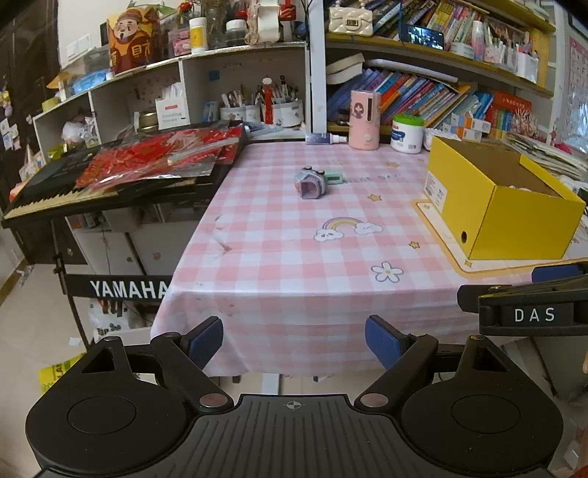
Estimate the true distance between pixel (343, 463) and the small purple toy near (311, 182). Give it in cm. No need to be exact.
Looks like 44 cm.
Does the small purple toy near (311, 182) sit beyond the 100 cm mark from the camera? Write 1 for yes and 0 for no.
0
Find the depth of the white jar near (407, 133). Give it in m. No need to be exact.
About 0.65 m.
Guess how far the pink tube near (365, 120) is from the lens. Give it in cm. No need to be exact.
It's roughly 64 cm from the lens.
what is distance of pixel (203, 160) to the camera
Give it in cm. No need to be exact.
Around 51 cm.
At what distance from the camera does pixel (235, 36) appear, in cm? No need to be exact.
Close to 65 cm.
